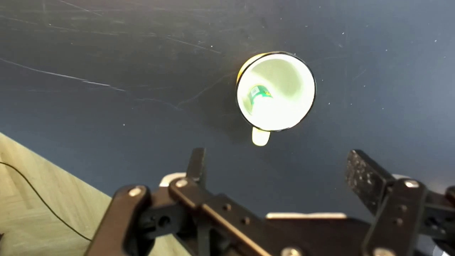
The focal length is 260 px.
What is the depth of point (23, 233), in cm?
134.4
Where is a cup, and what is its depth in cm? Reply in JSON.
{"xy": [275, 85], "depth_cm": 38.5}
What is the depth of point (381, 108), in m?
0.405
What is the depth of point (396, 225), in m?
0.083
